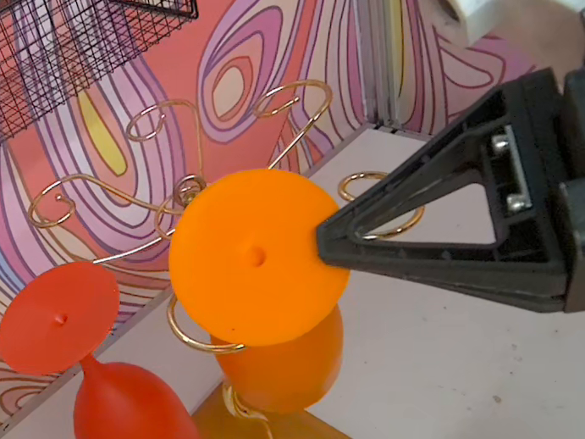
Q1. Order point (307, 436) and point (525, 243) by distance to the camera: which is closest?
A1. point (525, 243)

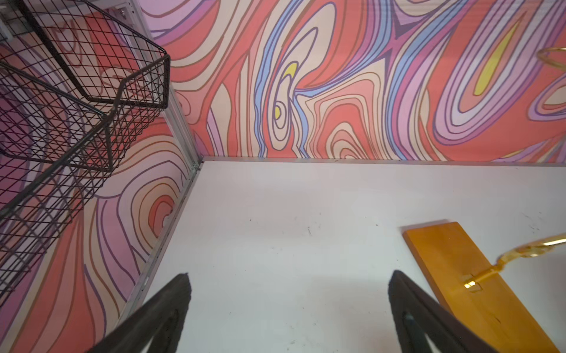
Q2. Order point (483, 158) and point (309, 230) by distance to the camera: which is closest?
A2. point (309, 230)

